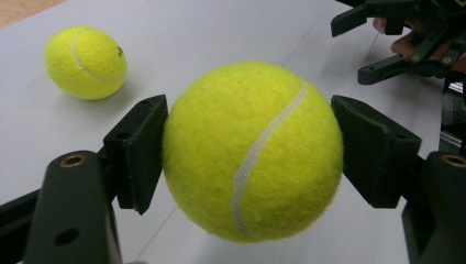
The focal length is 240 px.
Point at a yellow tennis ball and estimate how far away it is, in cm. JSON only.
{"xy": [253, 144], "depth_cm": 7.4}
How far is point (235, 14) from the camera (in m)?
0.361
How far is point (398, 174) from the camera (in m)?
0.078
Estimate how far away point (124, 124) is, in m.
0.083
